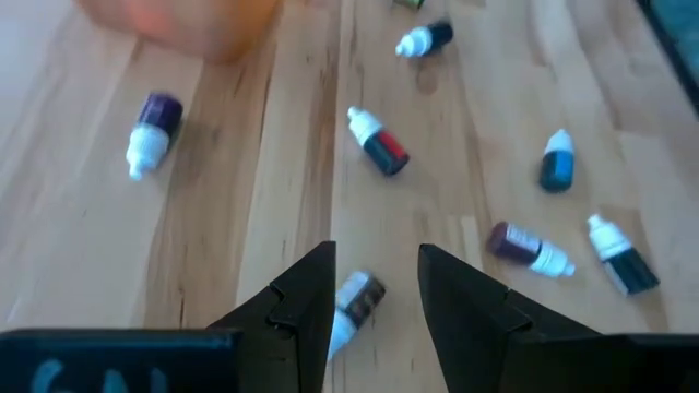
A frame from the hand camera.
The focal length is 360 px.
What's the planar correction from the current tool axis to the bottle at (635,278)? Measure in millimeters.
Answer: 154 mm to the right, 57 mm down
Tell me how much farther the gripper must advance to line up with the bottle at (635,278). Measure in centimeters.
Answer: approx. 8 cm
